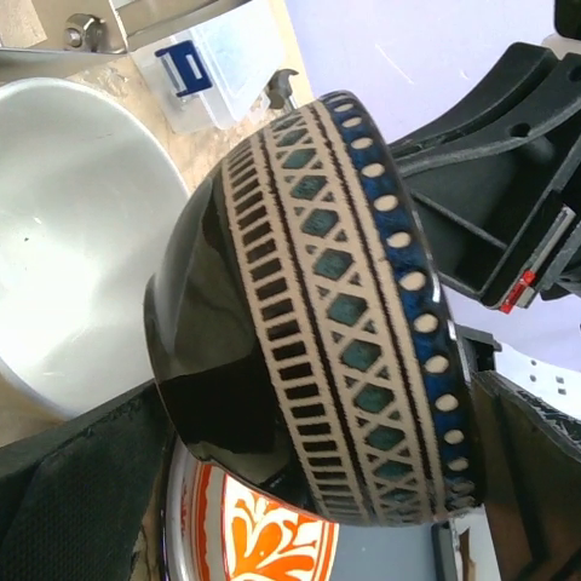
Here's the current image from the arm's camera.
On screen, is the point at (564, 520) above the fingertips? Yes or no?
no
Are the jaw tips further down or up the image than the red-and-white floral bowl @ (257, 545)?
up
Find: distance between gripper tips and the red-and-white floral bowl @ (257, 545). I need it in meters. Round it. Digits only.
0.14
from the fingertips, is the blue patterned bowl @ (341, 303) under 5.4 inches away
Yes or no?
yes
